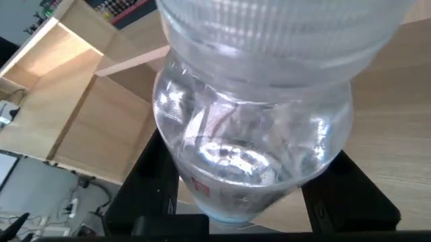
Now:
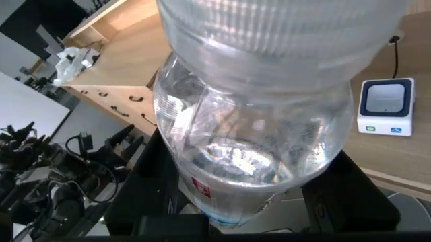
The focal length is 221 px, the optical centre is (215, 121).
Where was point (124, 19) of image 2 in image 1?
[41, 65]
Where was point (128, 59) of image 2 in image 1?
[43, 114]
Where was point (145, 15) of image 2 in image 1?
[60, 60]
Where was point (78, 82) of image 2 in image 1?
out of view
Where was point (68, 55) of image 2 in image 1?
out of view
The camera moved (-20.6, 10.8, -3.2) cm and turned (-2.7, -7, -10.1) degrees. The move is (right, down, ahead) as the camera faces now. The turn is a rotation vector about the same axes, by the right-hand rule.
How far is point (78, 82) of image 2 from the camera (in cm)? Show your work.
In image 1: out of view, so can't triangulate
Depth ≈ 150.7 cm
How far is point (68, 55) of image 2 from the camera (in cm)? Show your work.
In image 1: out of view, so can't triangulate
Depth ≈ 151.9 cm
